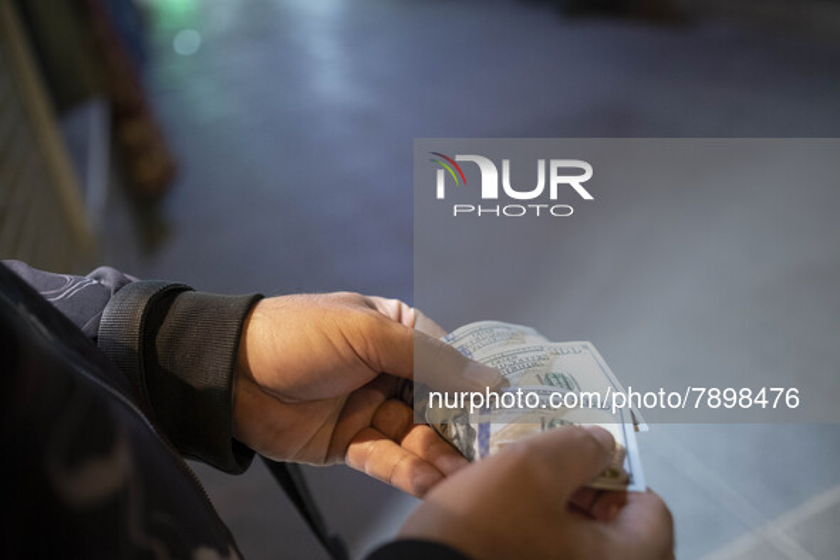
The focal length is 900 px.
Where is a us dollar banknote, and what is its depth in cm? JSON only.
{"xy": [542, 398], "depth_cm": 44.9}
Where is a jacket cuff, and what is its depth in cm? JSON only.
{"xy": [182, 363], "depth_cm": 43.4}
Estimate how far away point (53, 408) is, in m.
0.293
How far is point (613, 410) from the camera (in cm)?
44.4
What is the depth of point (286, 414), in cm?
47.6
